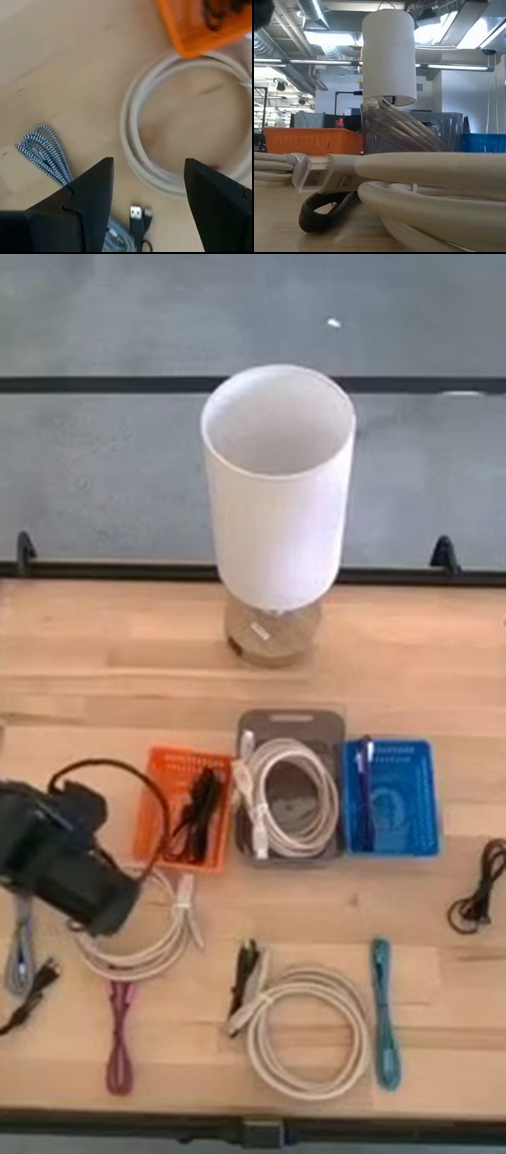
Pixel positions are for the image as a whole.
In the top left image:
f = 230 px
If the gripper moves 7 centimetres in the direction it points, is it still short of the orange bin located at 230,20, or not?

Yes

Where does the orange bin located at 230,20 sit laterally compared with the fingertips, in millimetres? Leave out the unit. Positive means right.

77

